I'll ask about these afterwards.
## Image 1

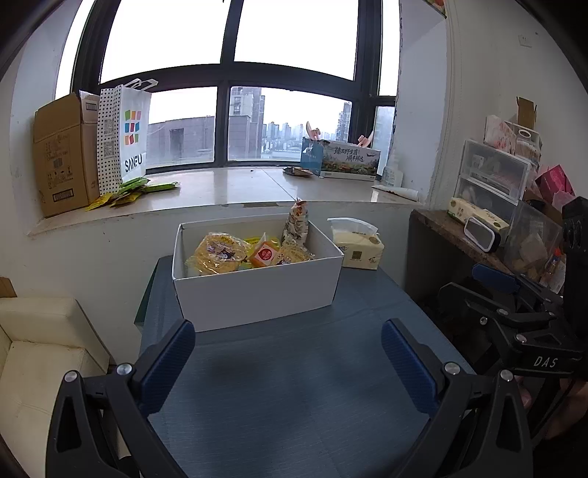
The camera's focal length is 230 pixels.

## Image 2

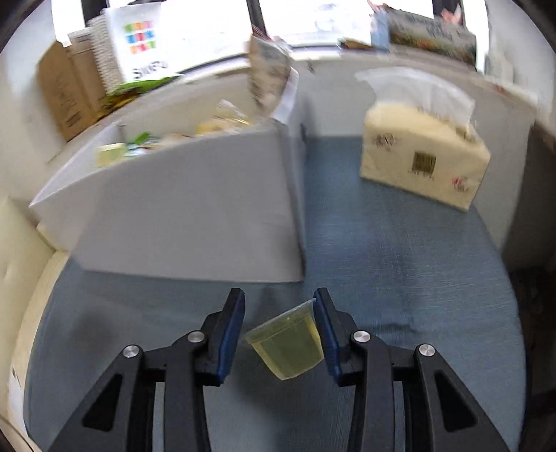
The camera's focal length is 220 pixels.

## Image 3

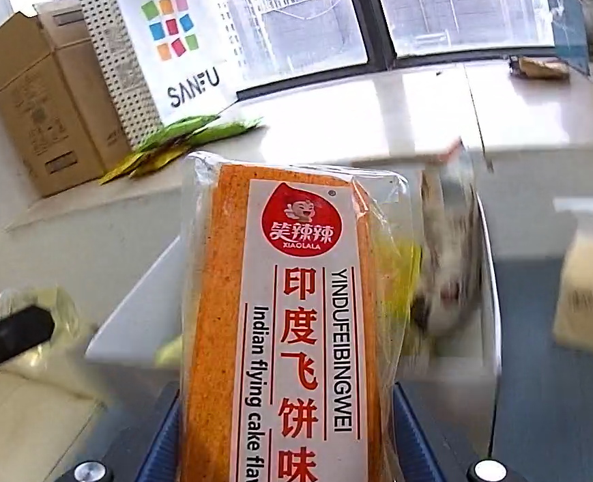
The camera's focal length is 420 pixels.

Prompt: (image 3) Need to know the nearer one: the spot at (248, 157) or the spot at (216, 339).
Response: The spot at (216, 339)

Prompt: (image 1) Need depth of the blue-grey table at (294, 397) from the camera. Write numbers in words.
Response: Twenty-eight centimetres

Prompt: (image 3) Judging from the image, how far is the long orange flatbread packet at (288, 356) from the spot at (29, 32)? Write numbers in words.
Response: Eighty-three centimetres

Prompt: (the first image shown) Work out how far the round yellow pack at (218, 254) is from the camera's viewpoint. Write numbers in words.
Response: Thirty-six centimetres

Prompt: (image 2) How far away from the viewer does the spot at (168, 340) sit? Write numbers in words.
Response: Fourteen centimetres

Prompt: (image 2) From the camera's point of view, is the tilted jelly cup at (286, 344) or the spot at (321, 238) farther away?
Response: The spot at (321, 238)

